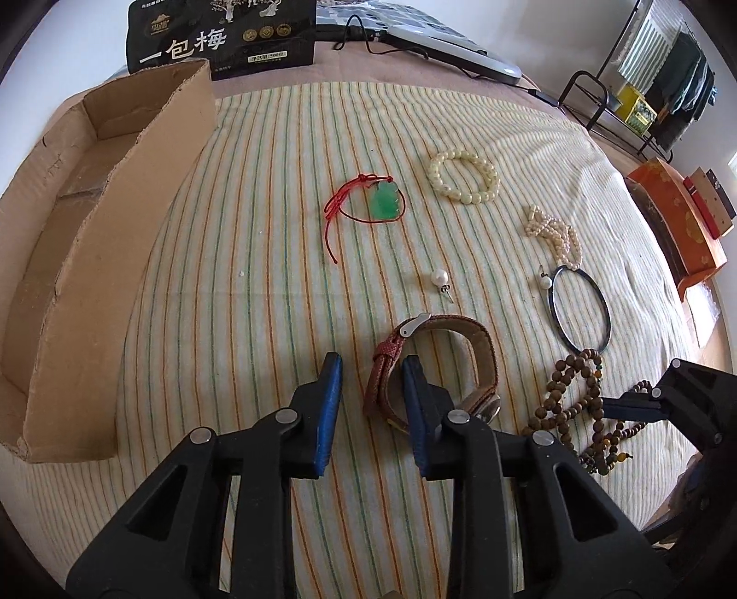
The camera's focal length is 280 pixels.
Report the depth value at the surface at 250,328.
Approximately 12.1 cm.
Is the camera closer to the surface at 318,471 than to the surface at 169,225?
Yep.
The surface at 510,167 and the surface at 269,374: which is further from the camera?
The surface at 510,167.
